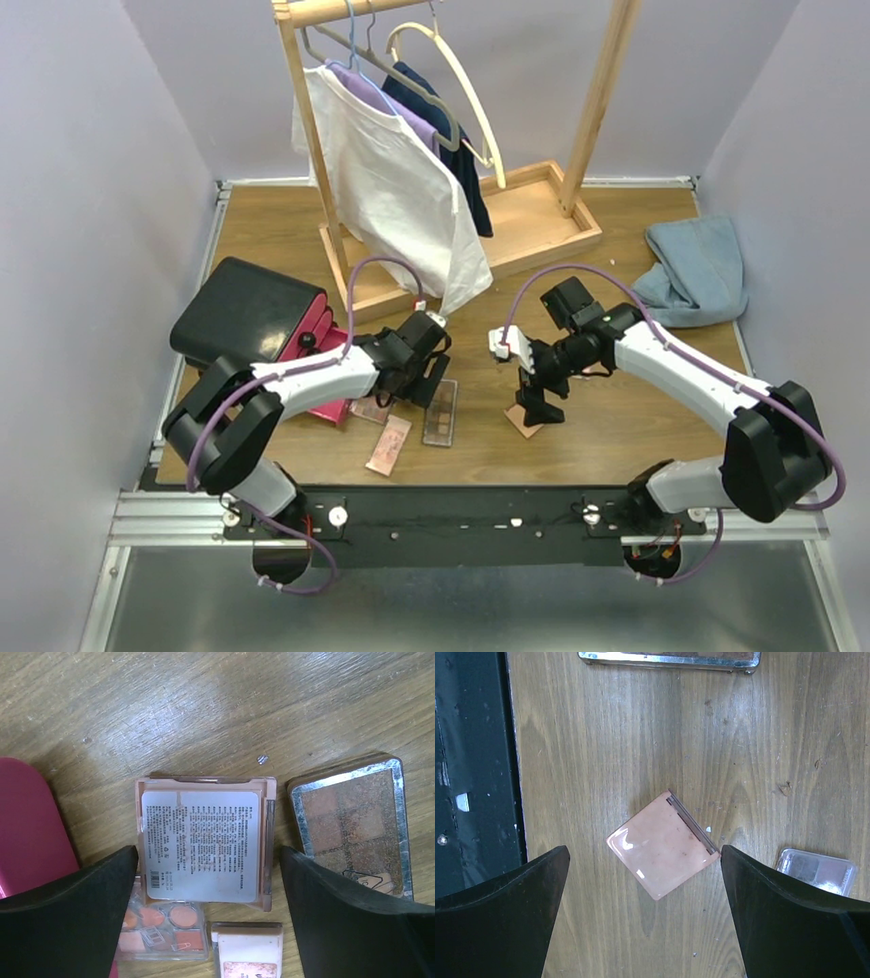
**distance from camera to point 277,737? A rough figure will do.**
~13 centimetres.

**How much distance separates the camera from the orange palette @ 162,932? A rough figure will do.**
~18 centimetres.

**How far does the camera sit from the square labelled compact @ 203,822? A rough figure will do.**
~13 centimetres.

**Please estimate how far the silver-rimmed brown palette @ 352,831 lies from the square labelled compact @ 203,822. A rough figure will do.**
~8 centimetres.

**Give the 3D distance separating the orange palette @ 162,932 and point 287,698. A rough figure will do.**
~16 centimetres.

